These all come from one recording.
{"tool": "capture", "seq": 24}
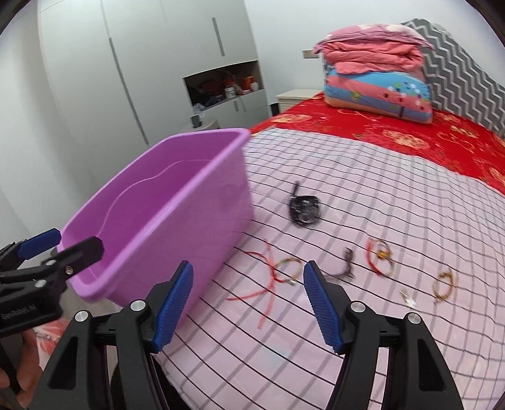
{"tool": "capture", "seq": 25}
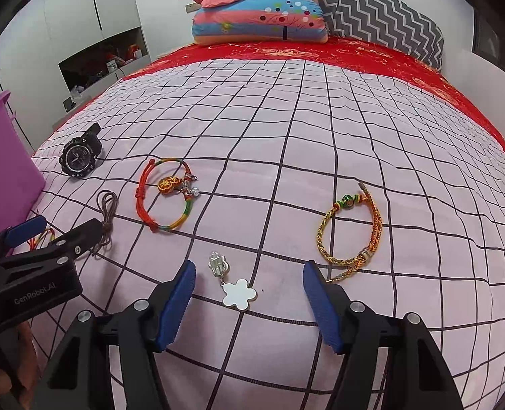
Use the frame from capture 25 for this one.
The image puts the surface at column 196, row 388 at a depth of 7.3 cm.
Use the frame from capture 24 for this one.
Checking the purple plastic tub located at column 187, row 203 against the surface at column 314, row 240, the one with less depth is the purple plastic tub located at column 187, row 203.
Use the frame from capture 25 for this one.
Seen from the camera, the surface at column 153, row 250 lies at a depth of 13.2 cm.
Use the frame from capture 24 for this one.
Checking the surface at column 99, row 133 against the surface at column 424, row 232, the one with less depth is the surface at column 424, row 232.
